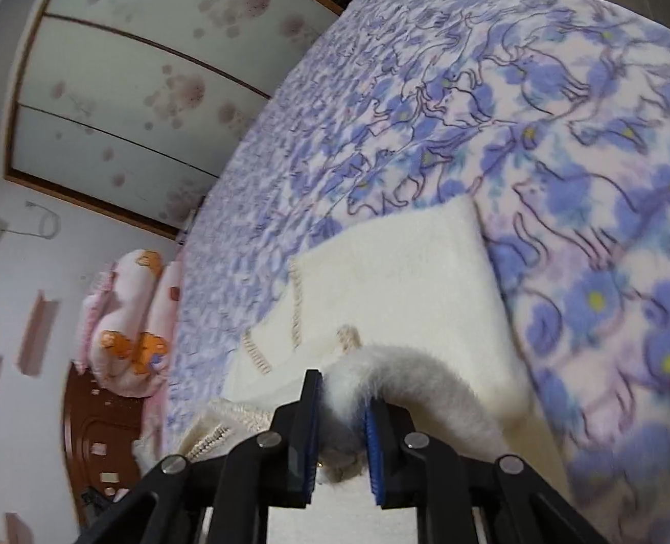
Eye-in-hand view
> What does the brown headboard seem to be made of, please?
Wood
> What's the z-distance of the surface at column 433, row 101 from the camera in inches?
The camera is 13.7 inches from the surface at column 433, row 101.
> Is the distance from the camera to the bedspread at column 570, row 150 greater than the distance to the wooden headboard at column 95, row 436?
No.
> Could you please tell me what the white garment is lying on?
A bed with a patterned cover
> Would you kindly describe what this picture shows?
A tilted view of a bedroom shows a black two-jawed gripper at a fluffy white garment on a bed with a blue-and-white floral and cat print cover, with pink pillows and a wardrobe in the background.
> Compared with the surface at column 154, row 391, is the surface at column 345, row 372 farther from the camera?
No.
